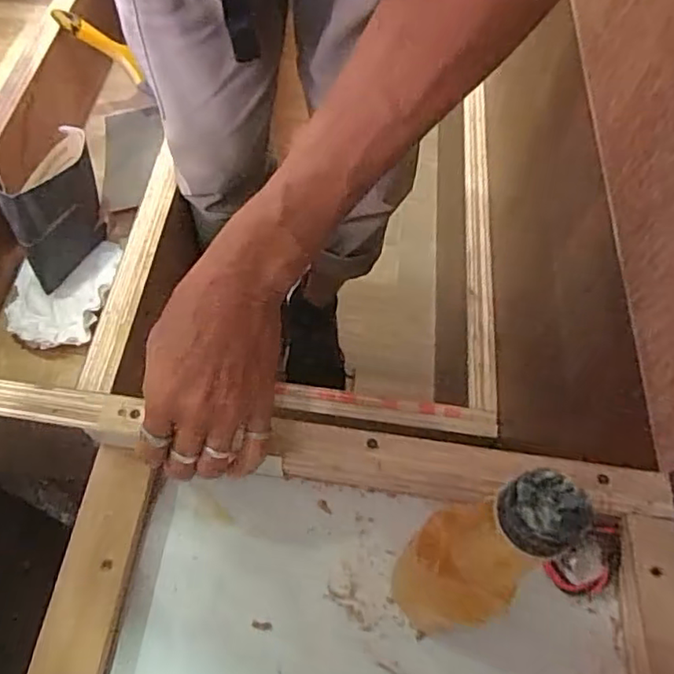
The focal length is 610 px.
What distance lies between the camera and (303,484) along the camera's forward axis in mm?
436

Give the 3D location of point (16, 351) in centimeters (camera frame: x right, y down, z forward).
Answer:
(-41.2, 1.9, 73.9)

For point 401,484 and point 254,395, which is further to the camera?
point 401,484

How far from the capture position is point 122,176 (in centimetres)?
96.2

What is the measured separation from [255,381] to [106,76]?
0.875 m

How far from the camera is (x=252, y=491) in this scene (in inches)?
16.92

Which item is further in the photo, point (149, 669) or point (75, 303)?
point (75, 303)

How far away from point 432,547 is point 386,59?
0.814 feet

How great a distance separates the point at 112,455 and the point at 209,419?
10.2 centimetres

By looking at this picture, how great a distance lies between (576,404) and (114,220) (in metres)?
0.640

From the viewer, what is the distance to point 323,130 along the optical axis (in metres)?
0.321

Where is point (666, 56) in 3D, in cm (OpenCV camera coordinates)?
(25.6, -22.3, 50.5)

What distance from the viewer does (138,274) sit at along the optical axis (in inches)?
24.81

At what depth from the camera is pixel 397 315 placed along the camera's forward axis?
116.9cm

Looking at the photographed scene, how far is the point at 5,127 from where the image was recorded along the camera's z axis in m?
0.731

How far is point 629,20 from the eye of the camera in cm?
57.3

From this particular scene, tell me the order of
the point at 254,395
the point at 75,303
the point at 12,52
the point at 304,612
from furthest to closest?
the point at 12,52 → the point at 75,303 → the point at 304,612 → the point at 254,395

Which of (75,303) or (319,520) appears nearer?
(319,520)

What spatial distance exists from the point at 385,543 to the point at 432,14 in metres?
0.321

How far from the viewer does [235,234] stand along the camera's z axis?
34.0 cm

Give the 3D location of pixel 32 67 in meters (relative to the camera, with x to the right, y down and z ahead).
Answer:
(-0.419, -0.370, 0.784)

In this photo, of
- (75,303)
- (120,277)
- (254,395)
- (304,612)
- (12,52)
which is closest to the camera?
(254,395)

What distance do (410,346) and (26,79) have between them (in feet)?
2.469
